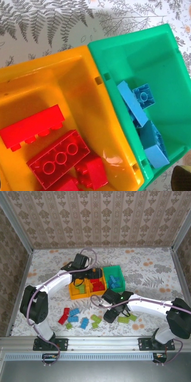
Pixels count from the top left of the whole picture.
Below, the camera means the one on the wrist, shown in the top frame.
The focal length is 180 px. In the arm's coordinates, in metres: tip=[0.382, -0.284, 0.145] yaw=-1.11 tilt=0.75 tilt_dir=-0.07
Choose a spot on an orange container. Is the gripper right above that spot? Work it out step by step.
Orange container: pixel (16, 69)
Spot straight below the gripper: (42, 159)
Gap right in the picture ~ -0.034 m
Gap up in the picture ~ 0.071 m
Picture right, in the arm's axes = (cos(yaw), sin(yaw)) = (cos(-1.11), sin(-1.11)) = (0.445, -0.896)
Picture up, in the arm's axes = (-sin(yaw), cos(yaw)) = (0.896, 0.445)
Move = gap right * picture right + gap up * picture up = -0.034 * (0.445, -0.896) + 0.071 * (0.896, 0.445) = (0.048, 0.062) m
Target = tip + move = (0.382, -0.284) + (0.048, 0.062) = (0.430, -0.222) m
Length of the move = sqrt(0.048**2 + 0.062**2) = 0.078 m
Lined up (within 0.02 m)? 0.078 >= 0.02, so no
